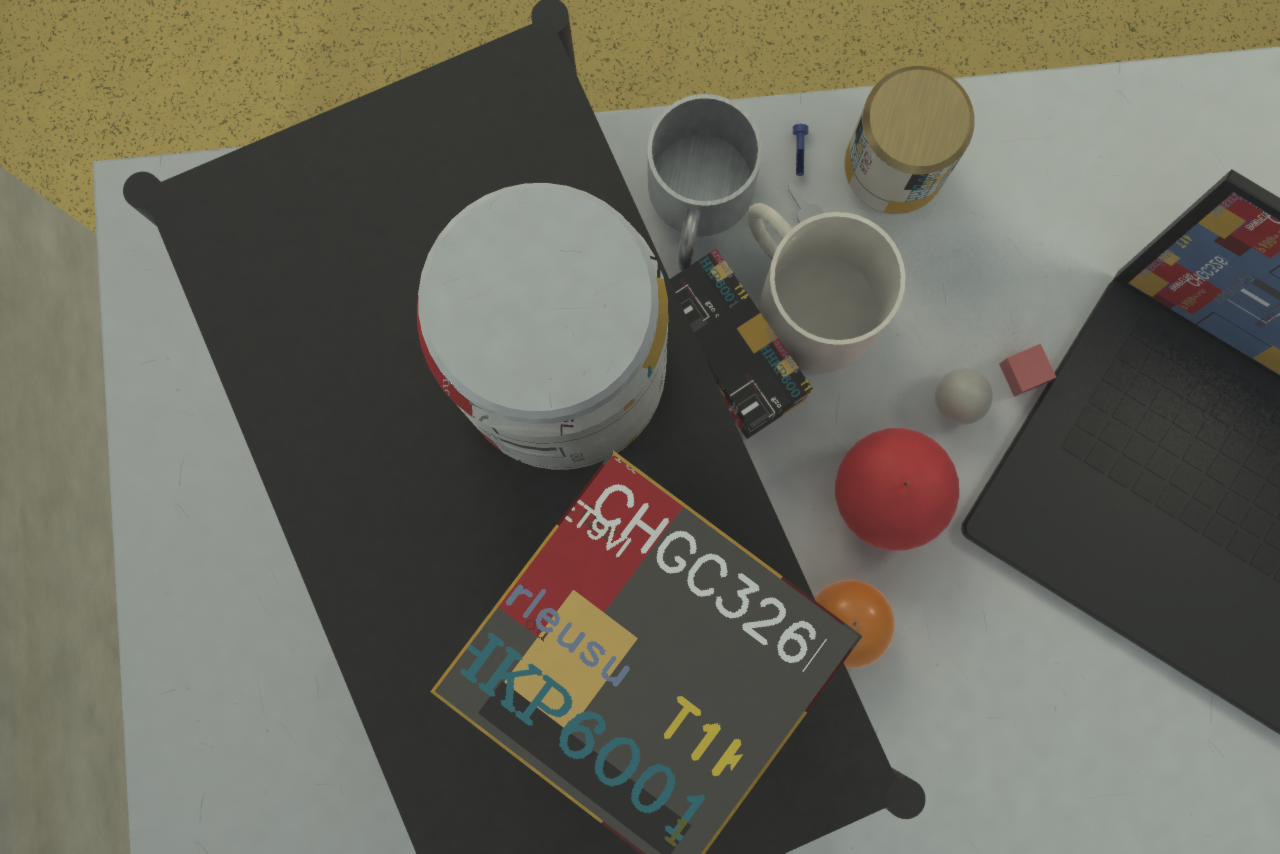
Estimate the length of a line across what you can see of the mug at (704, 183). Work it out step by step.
Physical size ≈ 10.0 cm
Endpoints: (704, 94), (704, 235)
Apparent size = 235 - 94 = 141 px
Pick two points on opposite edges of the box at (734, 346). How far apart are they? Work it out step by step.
Physical size ≈ 11.9 cm
Endpoints: (684, 270), (780, 415)
Apparent size = sqrt((780 - 684)^2 + (415 - 270)^2) = 174 px
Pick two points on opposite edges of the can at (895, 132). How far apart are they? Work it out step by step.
Physical size ≈ 7.1 cm
Endpoints: (861, 112), (954, 167)
Apparent size = sqrt((954 - 861)^2 + (167 - 112)^2) = 108 px
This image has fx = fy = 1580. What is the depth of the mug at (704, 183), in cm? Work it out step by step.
Depth = focal length * physical size / apparent size = 1580 * 10.0 / 141 = 112.1 cm
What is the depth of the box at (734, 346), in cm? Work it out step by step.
Depth = focal length * physical size / apparent size = 1580 * 11.9 / 174 = 108.1 cm
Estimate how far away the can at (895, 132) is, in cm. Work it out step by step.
Depth = focal length * physical size / apparent size = 1580 * 7.1 / 108 = 103.9 cm
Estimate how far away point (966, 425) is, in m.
1.128
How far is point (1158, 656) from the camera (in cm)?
109.6
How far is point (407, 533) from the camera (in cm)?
57.3
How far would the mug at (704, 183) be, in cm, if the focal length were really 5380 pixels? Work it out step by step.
Depth = focal length * physical size / apparent size = 5380 * 10.0 / 141 = 381.6 cm
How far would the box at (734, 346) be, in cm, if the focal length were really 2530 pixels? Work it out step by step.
Depth = focal length * physical size / apparent size = 2530 * 11.9 / 174 = 173.0 cm
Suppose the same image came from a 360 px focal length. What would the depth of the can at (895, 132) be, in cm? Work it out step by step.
Depth = focal length * physical size / apparent size = 360 * 7.1 / 108 = 23.7 cm
